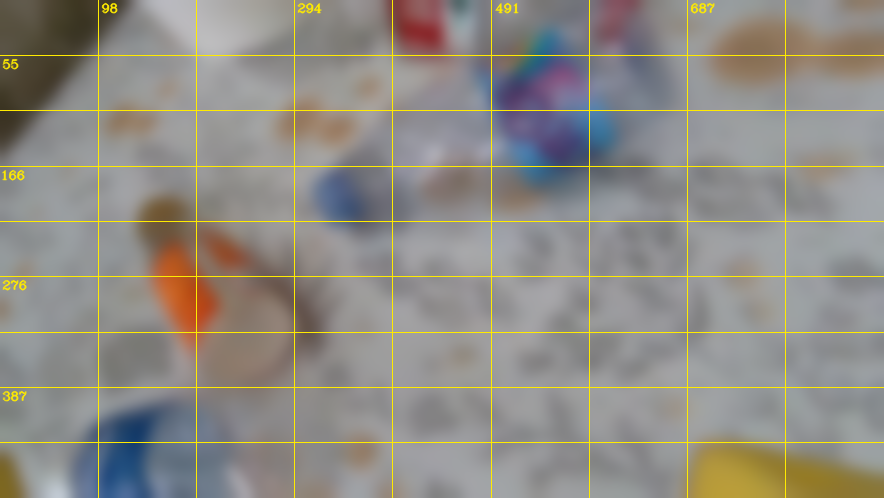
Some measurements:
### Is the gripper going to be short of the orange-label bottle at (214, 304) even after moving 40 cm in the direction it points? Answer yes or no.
no

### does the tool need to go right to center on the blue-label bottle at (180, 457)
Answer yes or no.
no

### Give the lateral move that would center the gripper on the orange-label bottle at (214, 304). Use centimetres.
left 6.8 cm

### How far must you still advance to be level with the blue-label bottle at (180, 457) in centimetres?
16.6 cm

